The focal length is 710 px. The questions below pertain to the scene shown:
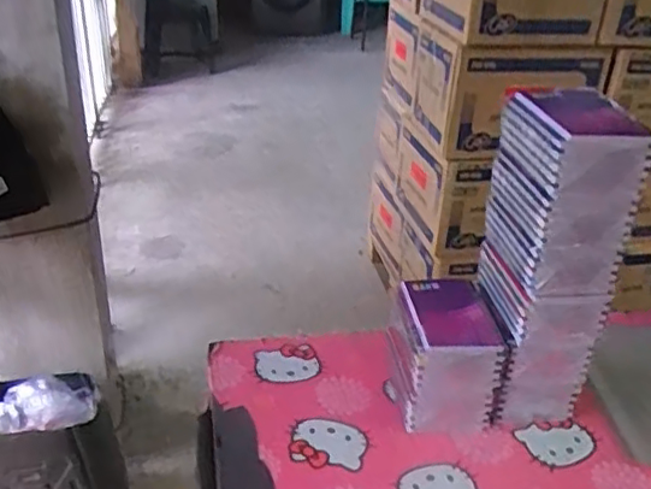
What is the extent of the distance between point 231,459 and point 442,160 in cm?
154.4

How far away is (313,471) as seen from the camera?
0.723 metres

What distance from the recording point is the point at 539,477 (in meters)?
0.730

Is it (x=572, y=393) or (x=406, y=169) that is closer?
(x=572, y=393)

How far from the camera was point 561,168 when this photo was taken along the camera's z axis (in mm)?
645

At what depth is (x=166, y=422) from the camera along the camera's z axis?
2.036 metres

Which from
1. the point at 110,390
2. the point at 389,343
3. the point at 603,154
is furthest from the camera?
the point at 110,390

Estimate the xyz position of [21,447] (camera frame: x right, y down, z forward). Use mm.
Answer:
(-658, 438, 1494)

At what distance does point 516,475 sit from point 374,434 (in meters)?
0.151

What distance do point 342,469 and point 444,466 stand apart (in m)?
0.105

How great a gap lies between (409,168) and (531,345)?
1.879m

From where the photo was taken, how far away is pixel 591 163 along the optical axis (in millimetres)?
647

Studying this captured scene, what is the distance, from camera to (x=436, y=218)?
217.6 cm

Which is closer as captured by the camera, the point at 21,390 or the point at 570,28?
the point at 21,390

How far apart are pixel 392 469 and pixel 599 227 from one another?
315mm

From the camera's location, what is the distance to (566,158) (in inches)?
25.26

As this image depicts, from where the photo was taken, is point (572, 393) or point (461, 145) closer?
point (572, 393)

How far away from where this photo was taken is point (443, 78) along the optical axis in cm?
212.1

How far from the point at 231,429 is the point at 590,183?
44.2 cm

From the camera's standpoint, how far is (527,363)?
758 millimetres

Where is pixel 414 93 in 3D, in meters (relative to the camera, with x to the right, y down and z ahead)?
(0.307, -0.521, 2.483)

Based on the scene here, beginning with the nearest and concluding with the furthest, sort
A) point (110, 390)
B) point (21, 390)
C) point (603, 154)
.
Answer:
point (603, 154), point (21, 390), point (110, 390)

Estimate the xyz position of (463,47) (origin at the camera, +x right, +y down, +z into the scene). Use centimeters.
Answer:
(37.5, -53.3, 195.9)
